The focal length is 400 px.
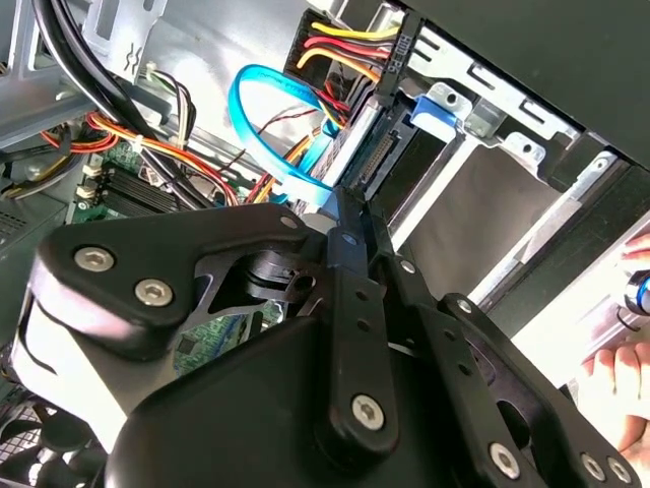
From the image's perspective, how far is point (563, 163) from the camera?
0.143 metres

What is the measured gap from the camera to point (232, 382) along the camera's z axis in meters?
0.067

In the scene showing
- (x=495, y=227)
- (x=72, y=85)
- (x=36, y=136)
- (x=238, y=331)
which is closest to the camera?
(x=495, y=227)

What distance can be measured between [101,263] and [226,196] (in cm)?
18.3

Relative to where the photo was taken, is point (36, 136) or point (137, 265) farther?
point (36, 136)

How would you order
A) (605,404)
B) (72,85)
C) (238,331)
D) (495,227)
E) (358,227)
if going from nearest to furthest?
(358,227) < (495,227) < (72,85) < (238,331) < (605,404)

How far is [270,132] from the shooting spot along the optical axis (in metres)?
0.309

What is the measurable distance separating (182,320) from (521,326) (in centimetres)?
15.2

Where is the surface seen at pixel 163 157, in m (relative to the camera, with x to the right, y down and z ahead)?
(-0.095, -0.050, 0.237)

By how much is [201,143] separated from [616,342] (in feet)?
1.431

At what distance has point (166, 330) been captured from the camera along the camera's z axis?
68 mm

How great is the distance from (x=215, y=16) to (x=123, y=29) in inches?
2.74

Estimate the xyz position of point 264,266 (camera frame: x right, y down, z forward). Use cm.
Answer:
(-1.6, 0.7, 10.8)

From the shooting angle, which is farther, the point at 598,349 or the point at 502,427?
the point at 598,349

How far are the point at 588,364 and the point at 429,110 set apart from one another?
15.53 inches

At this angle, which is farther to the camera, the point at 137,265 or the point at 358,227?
the point at 358,227

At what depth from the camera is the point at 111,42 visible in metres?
0.226

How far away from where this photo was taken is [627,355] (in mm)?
365

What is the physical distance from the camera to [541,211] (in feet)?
0.521

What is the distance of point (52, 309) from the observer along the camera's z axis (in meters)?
0.068

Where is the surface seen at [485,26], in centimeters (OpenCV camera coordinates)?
(4.8, -6.4, 11.8)

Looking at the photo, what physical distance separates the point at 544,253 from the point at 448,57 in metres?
0.084

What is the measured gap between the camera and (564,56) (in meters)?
0.121
